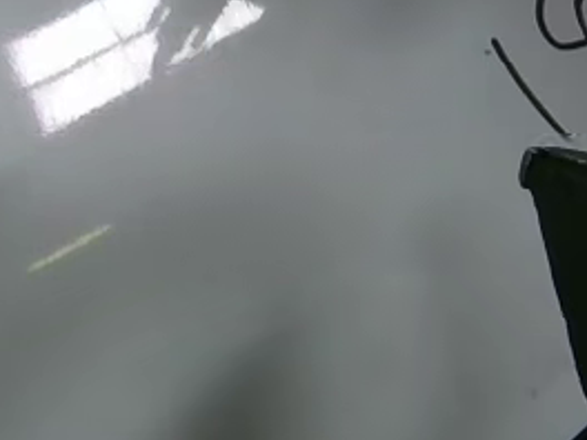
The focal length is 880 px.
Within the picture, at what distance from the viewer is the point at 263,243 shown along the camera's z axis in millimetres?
147

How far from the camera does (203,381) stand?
13.8cm

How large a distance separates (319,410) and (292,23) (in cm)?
6.7

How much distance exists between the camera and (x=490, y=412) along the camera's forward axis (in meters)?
0.158

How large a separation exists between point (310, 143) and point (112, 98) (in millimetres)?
36

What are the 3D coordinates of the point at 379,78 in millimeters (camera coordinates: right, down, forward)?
(15, -26, 163)

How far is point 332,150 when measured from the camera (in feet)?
0.512

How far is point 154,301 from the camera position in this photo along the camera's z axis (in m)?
0.137

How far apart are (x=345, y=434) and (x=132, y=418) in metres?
0.035

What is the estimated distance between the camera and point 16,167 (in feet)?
0.427

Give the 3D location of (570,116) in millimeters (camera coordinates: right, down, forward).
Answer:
(54, -21, 181)

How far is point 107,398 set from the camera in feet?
0.428

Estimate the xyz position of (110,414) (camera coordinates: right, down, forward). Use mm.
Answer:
(-27, 28, 130)

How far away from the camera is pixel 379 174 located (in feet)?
0.521

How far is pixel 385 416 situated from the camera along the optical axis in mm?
150
